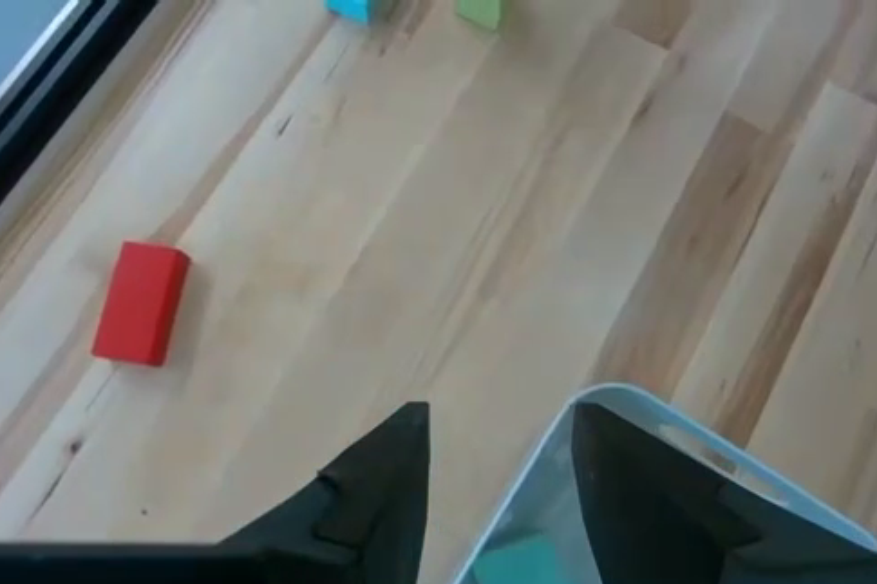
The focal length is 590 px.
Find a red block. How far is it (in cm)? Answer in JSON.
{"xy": [141, 301], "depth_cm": 28.3}
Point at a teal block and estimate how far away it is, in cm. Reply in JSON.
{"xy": [519, 577], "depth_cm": 26.3}
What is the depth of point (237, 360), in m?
0.291
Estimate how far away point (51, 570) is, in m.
0.034
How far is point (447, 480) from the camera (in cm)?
28.3
